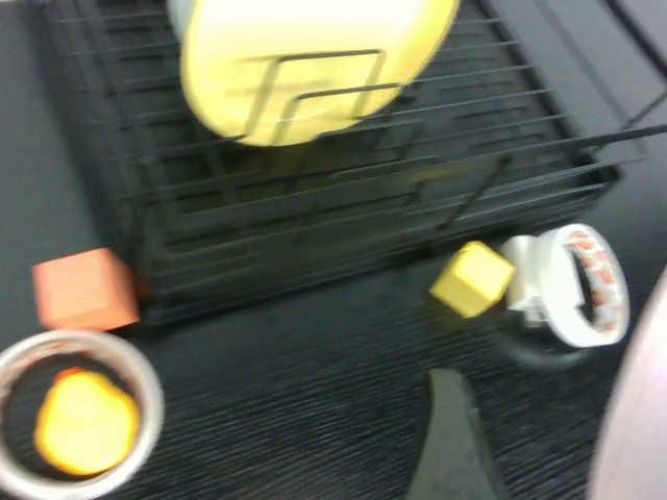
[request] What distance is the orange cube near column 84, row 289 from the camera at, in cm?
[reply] Around 35.9 cm.
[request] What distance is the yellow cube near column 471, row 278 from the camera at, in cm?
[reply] Around 46.9 cm.
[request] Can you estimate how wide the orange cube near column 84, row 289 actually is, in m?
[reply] roughly 0.058 m
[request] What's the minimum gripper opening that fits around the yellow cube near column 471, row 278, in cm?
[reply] About 4.7 cm.
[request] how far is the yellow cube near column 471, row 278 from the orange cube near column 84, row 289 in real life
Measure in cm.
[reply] Close to 26.8 cm.
